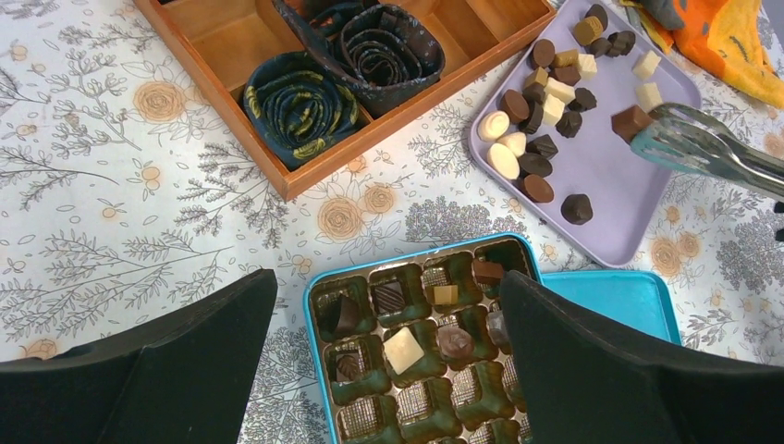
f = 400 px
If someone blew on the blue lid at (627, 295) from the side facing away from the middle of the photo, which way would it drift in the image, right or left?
left
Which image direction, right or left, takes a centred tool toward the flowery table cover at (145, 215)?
left
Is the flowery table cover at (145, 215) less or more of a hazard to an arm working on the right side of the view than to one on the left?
less
